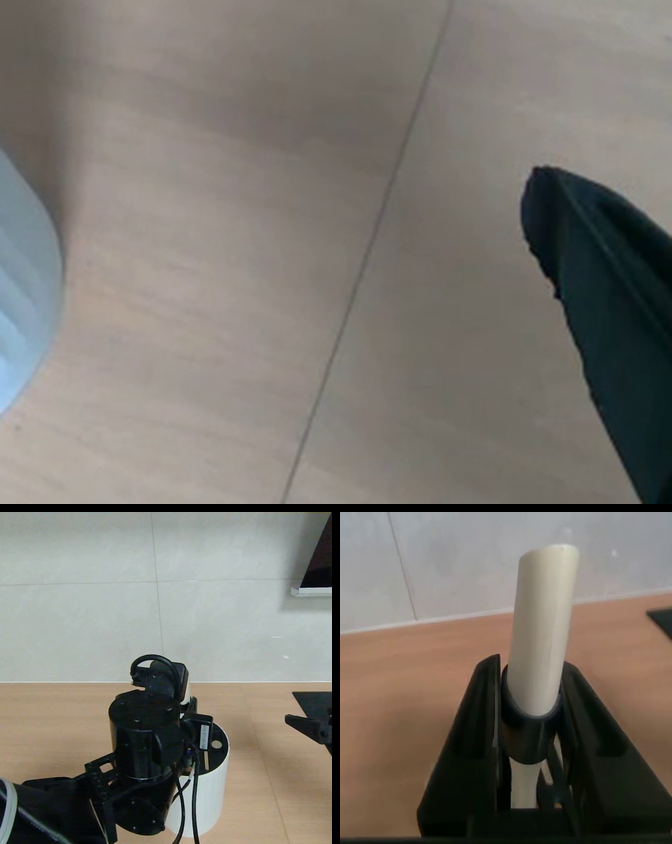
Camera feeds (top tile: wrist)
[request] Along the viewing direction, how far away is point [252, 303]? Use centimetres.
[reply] ~43.5 cm
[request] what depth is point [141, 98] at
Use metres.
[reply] ~0.485 m
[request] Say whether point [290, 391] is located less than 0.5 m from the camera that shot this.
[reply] Yes
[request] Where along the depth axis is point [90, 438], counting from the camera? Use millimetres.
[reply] ~403 mm
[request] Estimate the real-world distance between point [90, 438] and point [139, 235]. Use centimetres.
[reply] ~10.7 cm
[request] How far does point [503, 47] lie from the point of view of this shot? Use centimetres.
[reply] ~50.5 cm
